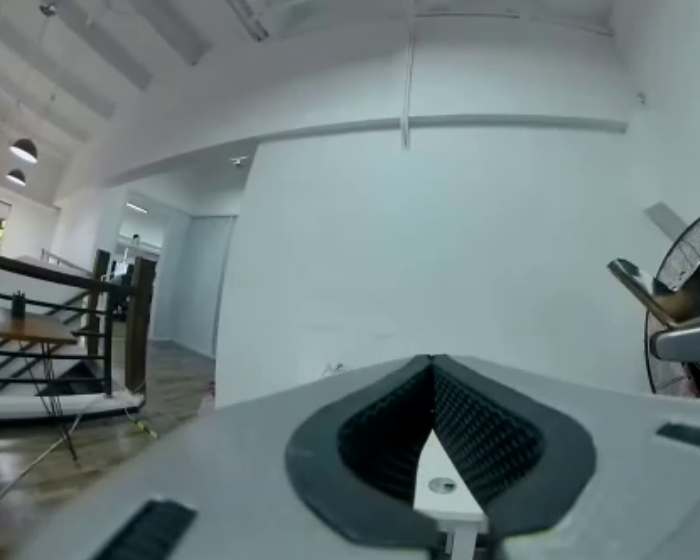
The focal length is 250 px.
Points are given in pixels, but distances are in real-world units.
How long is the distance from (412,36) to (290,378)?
7.396 ft

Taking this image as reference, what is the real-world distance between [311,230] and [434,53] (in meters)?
1.372

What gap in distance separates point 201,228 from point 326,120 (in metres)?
4.452

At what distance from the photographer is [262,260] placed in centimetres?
147.6

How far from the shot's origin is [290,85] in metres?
1.605

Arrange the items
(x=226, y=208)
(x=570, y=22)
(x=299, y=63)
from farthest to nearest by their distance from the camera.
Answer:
(x=226, y=208)
(x=299, y=63)
(x=570, y=22)

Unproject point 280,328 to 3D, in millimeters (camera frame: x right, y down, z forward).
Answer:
(-358, 249, 1370)

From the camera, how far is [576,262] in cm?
82.8

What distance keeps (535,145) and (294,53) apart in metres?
2.050

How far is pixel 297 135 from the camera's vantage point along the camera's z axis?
4.980ft

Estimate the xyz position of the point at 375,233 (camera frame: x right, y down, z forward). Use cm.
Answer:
(11.8, -22.3, 122.3)

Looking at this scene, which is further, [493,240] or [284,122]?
[284,122]

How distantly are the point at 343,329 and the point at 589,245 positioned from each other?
1.214 metres

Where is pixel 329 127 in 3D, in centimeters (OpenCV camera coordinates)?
(-16.3, -90.4, 139.5)

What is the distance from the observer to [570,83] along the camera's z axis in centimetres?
79.9

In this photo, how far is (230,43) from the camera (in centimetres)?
216.7

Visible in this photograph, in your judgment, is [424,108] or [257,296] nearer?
[424,108]

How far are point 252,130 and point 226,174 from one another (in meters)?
3.279

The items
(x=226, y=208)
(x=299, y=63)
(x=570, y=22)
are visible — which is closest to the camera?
(x=570, y=22)

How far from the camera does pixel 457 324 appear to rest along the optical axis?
1.024m

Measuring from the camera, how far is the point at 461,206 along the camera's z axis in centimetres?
106.7

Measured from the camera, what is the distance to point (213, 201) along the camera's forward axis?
185.19 inches

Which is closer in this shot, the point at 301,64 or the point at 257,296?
the point at 257,296
